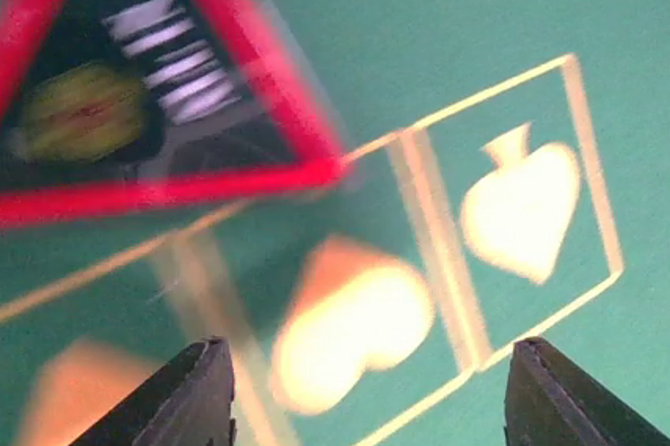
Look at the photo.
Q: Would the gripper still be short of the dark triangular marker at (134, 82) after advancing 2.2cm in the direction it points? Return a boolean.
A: false
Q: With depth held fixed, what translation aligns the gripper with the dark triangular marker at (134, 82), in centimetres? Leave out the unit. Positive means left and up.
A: 3.3, 4.4
